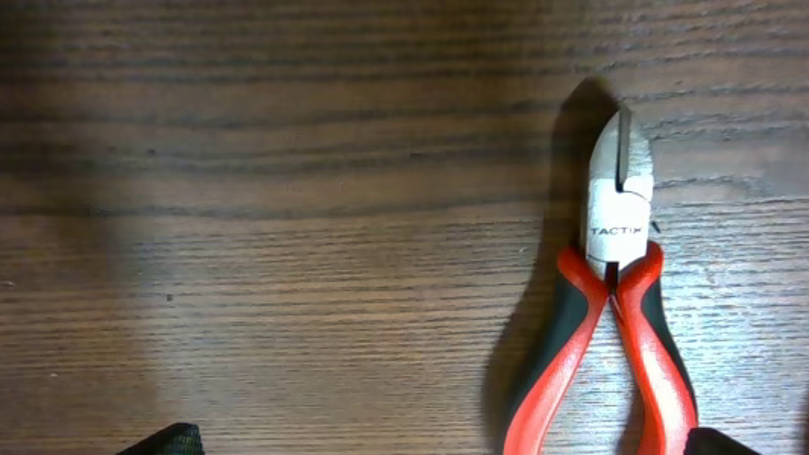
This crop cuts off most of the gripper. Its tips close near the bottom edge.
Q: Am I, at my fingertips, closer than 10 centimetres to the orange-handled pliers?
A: yes
